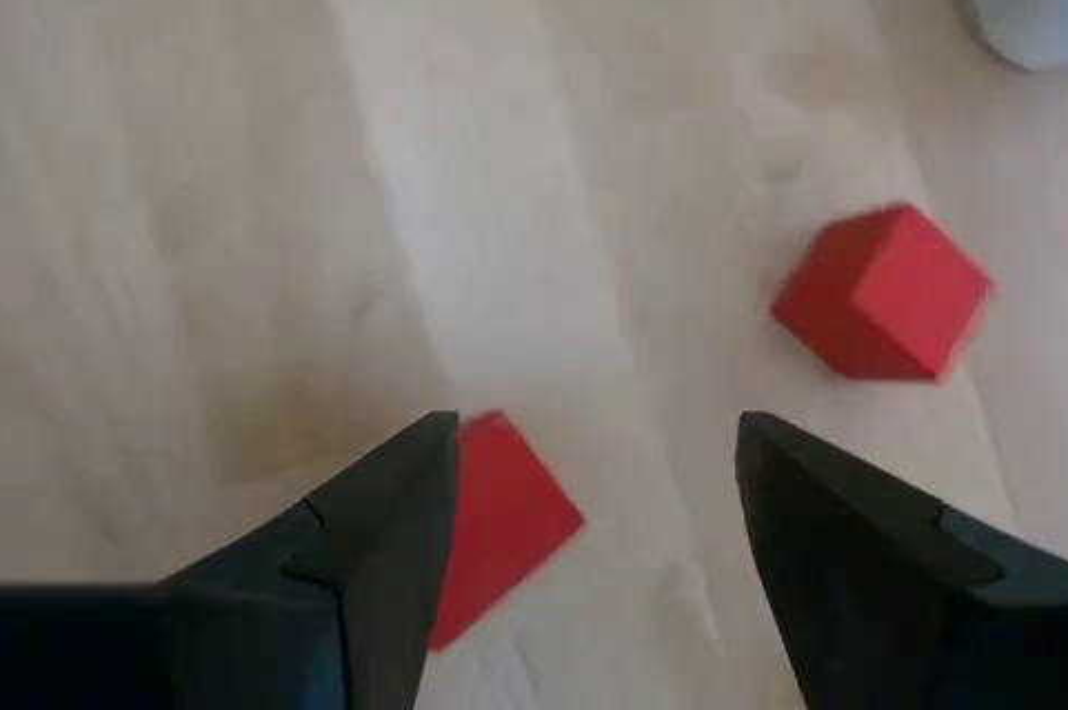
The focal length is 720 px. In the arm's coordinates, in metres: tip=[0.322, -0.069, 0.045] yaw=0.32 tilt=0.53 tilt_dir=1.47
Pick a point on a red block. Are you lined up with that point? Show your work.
Red block: pixel (511, 509)
Spot straight below the gripper: (520, 426)
Gap right in the picture ≈ -0.006 m
Gap up in the picture ≈ -0.015 m
Picture right, in the arm's axes = (cos(yaw), sin(yaw)) = (cos(0.32), sin(0.32)) = (0.949, 0.315)
Picture up, in the arm's axes = (-sin(yaw), cos(yaw)) = (-0.315, 0.949)
Move = gap right × picture right + gap up × picture up = -0.006 × (0.949, 0.315) + (-0.015) × (-0.315, 0.949) = (-0.001, -0.016) m
Target = tip + move = (0.322, -0.069) + (-0.001, -0.016) = (0.321, -0.085) m
Length of the move = √((-0.001)² + (-0.016)²) = 0.016 m
Lined up (within 0.02 m)? 0.016 < 0.02, so yes
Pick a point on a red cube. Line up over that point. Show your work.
Red cube: pixel (882, 293)
Spot straight below the gripper: (520, 426)
Gap right in the picture ≈ 0.075 m
Gap up in the picture ≈ 0.028 m
Picture right, in the arm's axes = (cos(yaw), sin(yaw)) = (cos(0.32), sin(0.32)) = (0.949, 0.315)
Picture up, in the arm's axes = (-sin(yaw), cos(yaw)) = (-0.315, 0.949)
Move = gap right × picture right + gap up × picture up = 0.075 × (0.949, 0.315) + 0.028 × (-0.315, 0.949) = (0.062, 0.050) m
Target = tip + move = (0.322, -0.069) + (0.062, 0.050) = (0.384, -0.019) m
Length of the move = √(0.062² + 0.050²) = 0.080 m
Already lined up (within 0.02 m)? 0.080 ≥ 0.02, so no
